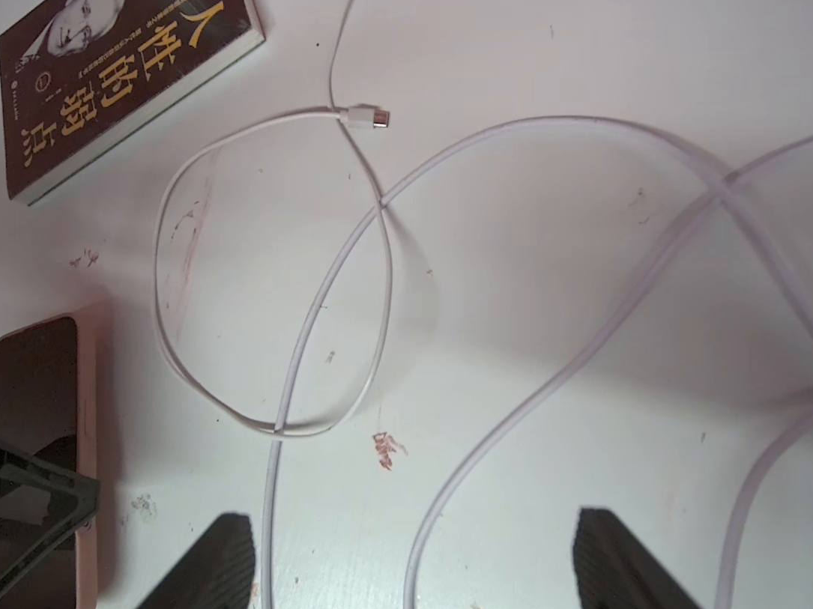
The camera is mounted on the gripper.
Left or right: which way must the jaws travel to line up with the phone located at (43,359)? left
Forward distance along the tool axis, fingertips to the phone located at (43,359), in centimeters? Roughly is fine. 17
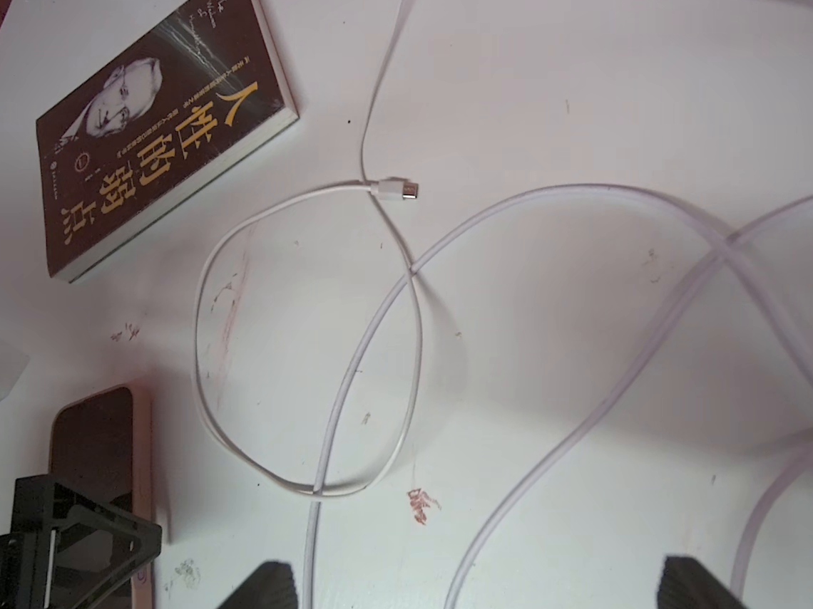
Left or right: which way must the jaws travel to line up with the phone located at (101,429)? left
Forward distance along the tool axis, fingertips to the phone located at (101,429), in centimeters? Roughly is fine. 17
